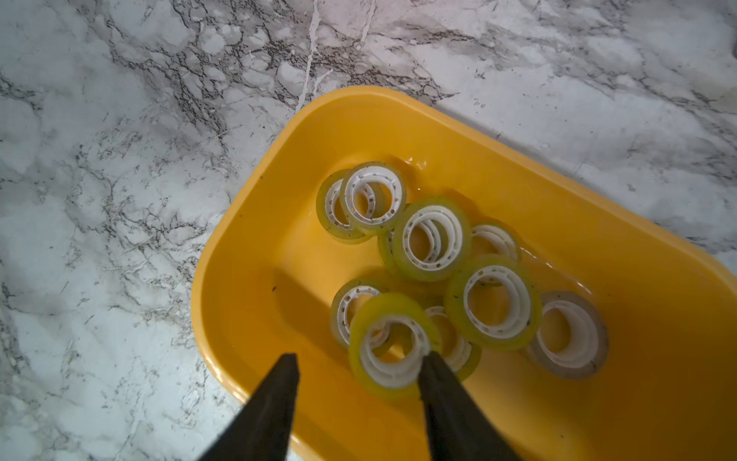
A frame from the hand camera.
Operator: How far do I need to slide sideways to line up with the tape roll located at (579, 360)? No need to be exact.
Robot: 13cm to the right
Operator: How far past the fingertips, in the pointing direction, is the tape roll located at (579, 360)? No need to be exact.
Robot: 4cm
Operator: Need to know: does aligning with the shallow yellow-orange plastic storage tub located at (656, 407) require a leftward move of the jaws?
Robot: no
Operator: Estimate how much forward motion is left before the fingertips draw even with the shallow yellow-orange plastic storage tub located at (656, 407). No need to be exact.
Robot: 2cm
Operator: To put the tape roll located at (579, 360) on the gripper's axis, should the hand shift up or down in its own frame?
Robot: down
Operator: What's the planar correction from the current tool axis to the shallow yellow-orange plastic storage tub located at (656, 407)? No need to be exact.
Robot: 15cm to the right and 5cm down
